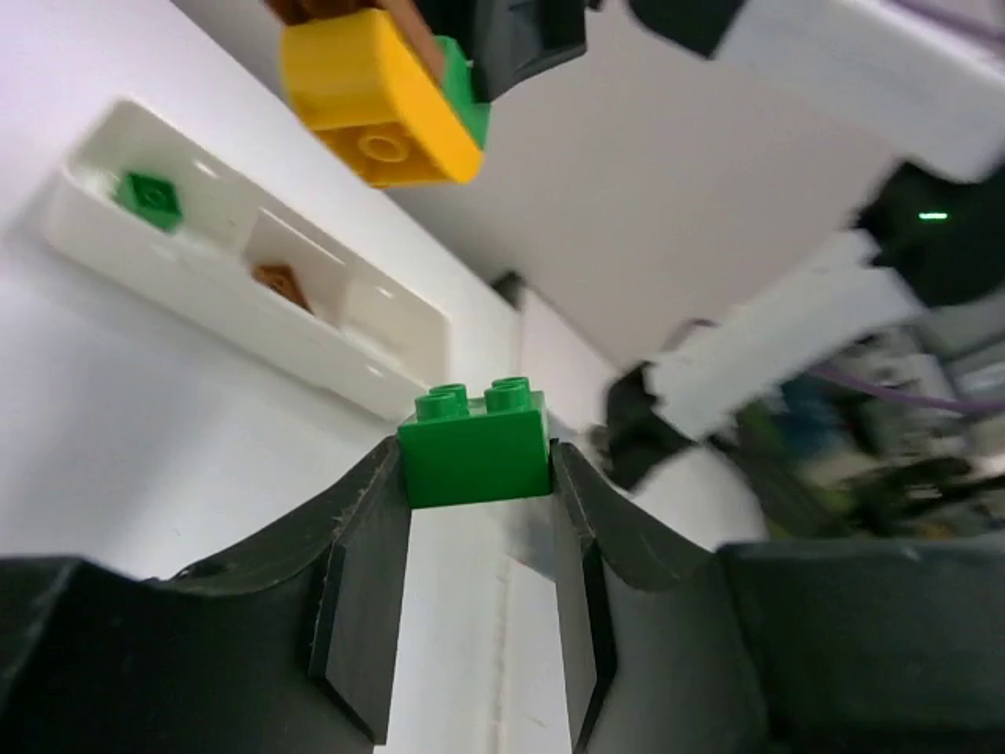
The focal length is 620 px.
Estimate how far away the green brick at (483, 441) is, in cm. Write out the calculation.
True span ~ 3.2 cm
Opposite edges: (401, 450), (547, 434)
Span in the image = sqrt((547 - 401)**2 + (450 - 434)**2) = 147 px
Distance from the camera = focal length * true span / span in the image = 620 * 3.2 / 147 = 13.5 cm
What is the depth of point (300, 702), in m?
0.067
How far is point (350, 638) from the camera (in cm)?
8.8
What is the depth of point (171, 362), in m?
0.380
